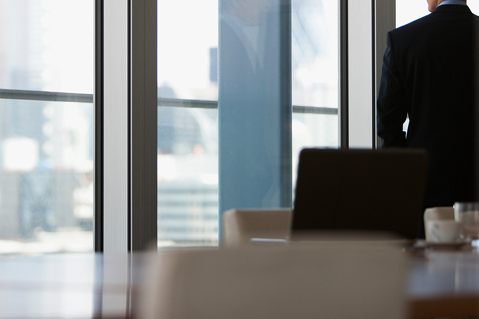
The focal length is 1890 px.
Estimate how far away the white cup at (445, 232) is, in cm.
672.3
